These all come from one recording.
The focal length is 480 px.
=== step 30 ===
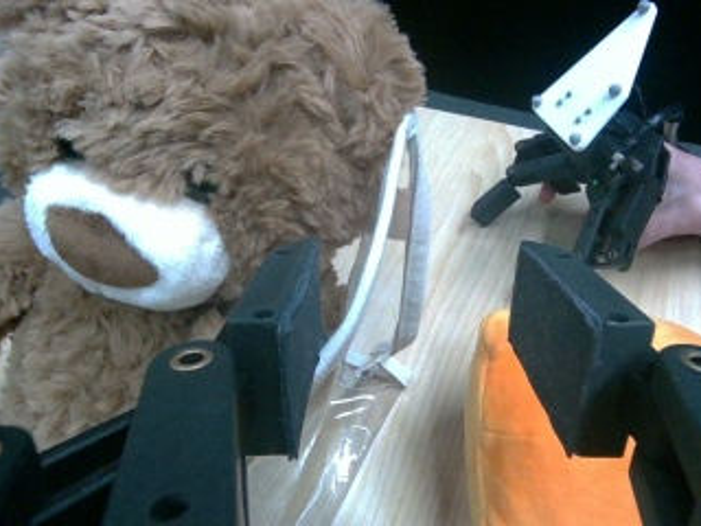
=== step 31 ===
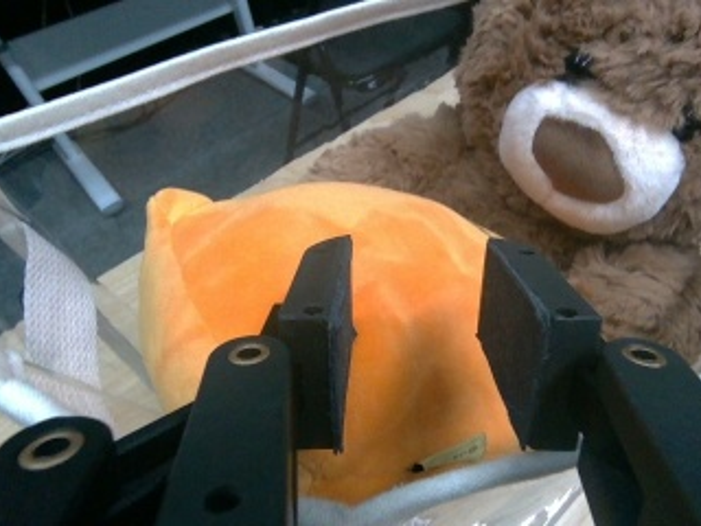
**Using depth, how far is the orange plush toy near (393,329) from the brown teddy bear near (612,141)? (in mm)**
The distance is about 93 millimeters.

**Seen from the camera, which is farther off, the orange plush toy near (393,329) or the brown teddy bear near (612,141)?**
The brown teddy bear is further away.

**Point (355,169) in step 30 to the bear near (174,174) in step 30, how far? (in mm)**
Around 57 millimeters, point to point.

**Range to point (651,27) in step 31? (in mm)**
133 millimeters or so.

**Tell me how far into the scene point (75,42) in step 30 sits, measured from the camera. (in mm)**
It's about 133 millimeters away.

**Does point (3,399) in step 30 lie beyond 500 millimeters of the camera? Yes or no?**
no

